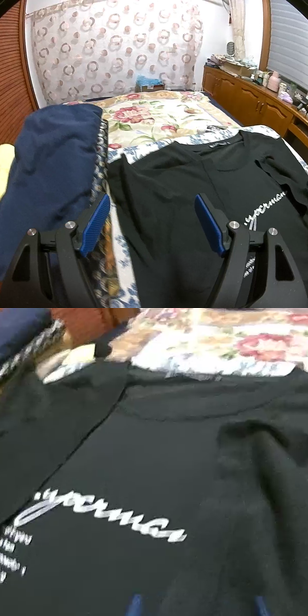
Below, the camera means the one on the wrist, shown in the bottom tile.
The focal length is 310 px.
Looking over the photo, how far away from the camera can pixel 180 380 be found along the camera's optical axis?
12.02 inches

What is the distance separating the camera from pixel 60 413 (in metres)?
0.318

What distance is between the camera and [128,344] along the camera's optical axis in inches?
43.28

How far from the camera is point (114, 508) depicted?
20.6 centimetres

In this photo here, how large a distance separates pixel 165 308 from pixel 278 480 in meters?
1.376

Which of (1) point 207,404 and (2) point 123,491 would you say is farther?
(1) point 207,404

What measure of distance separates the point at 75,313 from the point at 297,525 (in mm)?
1259

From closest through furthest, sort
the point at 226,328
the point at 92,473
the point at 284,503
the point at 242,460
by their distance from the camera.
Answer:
the point at 284,503, the point at 242,460, the point at 92,473, the point at 226,328

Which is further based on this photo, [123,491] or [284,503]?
[123,491]

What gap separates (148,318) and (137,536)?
4.277 feet

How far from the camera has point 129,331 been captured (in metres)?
1.219

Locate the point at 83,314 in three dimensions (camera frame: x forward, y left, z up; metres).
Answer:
(1.191, 0.306, 0.627)

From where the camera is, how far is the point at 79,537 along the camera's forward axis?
19.5cm

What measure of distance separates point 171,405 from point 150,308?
1.310 meters

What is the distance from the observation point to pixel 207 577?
0.146 m

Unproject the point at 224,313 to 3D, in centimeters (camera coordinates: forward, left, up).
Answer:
(123.3, -28.0, 66.1)

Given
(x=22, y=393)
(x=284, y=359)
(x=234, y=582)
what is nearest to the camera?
(x=234, y=582)

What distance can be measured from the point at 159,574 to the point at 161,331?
1.167 meters

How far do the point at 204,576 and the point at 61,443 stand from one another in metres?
0.190

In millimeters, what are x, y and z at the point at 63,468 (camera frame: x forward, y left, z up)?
(254, 75, -4)

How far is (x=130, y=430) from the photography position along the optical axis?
0.266m

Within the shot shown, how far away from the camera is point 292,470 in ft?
0.604

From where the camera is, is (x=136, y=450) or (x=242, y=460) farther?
(x=136, y=450)
